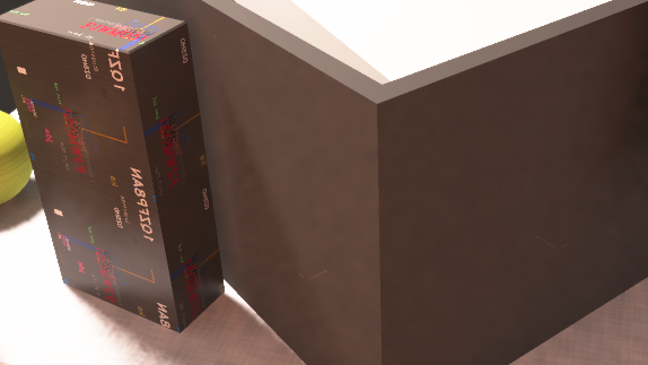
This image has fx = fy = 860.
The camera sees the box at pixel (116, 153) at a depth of 15.9 inches.
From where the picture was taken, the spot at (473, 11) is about 21.5 inches away.
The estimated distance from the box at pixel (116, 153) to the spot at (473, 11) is 10.2 inches.
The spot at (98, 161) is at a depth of 16.3 inches.
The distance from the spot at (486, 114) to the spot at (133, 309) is 9.1 inches.
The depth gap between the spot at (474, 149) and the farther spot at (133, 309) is 5.1 inches.
